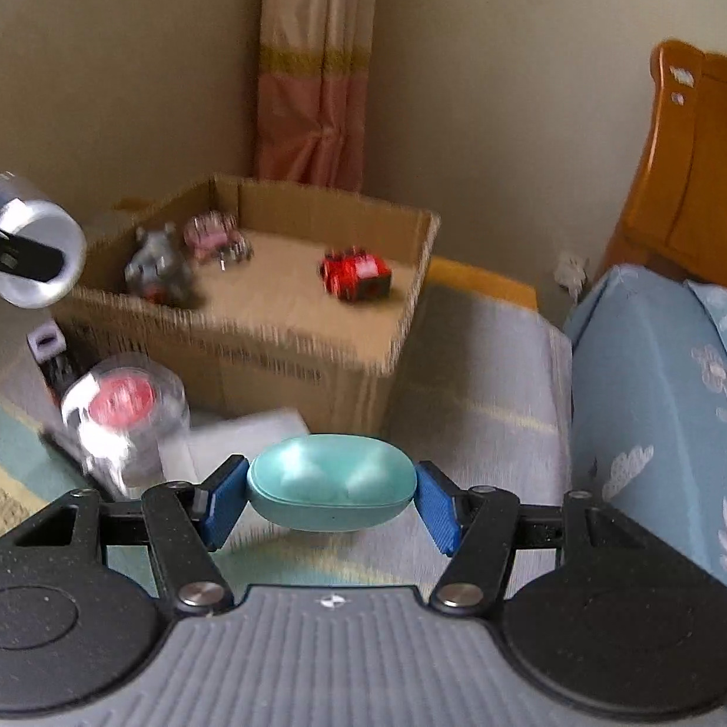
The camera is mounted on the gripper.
Of the two objects, the red label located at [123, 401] and the red toy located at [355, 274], the one with the shorter real length is the red label.
The way the red toy must go, vertically in the frame, to land at the red label is down.
the on-screen vertical direction for getting the red label to the grey figurine is up
In this photo, the way the red label must go, left or right, to reach the red toy is right.
Compared with the red toy, the grey figurine sits to the left in the photo.
the depth move for the red toy to reach the red label, relative to the camera, is closer
